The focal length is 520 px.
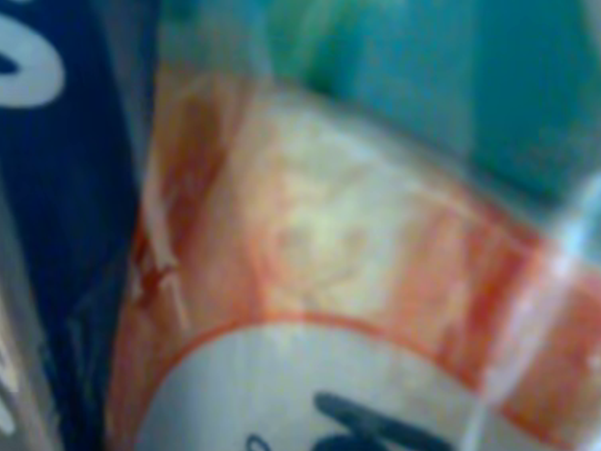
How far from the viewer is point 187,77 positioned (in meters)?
0.097

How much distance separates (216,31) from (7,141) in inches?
1.75

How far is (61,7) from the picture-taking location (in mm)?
86

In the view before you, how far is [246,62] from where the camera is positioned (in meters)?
0.098

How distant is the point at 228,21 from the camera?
0.307 ft

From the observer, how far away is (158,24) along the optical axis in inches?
3.58

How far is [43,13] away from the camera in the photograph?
8.6 centimetres

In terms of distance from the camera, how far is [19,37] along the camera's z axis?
8.6 centimetres

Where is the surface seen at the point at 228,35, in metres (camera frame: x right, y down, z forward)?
(-0.013, -0.035, 0.095)

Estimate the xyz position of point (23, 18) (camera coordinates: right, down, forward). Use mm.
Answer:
(-49, -37, 85)

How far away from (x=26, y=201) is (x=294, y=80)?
2.23 inches

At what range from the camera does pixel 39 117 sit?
9.2 centimetres

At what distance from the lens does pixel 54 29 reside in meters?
0.087

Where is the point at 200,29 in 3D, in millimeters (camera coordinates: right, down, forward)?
(-19, -36, 93)
